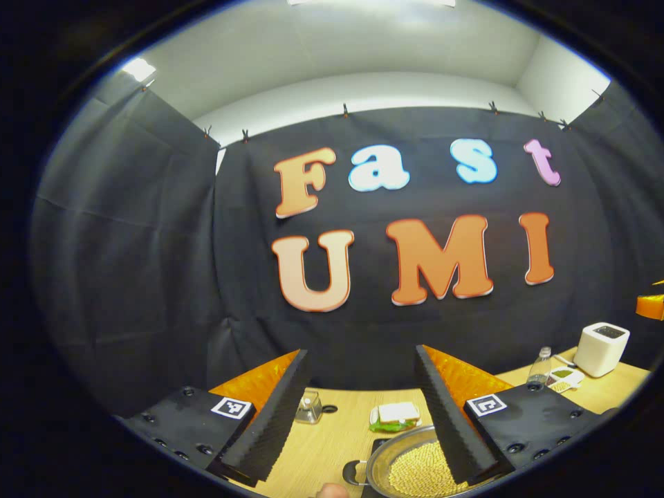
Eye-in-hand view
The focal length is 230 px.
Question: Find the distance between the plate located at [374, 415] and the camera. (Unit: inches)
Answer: The camera is 18.4 inches from the plate located at [374, 415].

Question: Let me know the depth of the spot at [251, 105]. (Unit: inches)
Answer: Roughly 48.2 inches from the viewpoint.

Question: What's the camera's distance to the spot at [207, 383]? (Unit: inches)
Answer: Estimated at 28.1 inches.

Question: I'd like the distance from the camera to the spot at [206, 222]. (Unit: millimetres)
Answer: Roughly 992 millimetres.

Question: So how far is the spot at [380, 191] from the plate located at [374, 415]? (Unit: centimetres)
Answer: Roughly 84.0 centimetres in a straight line.

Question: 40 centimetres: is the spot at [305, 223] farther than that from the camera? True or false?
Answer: true

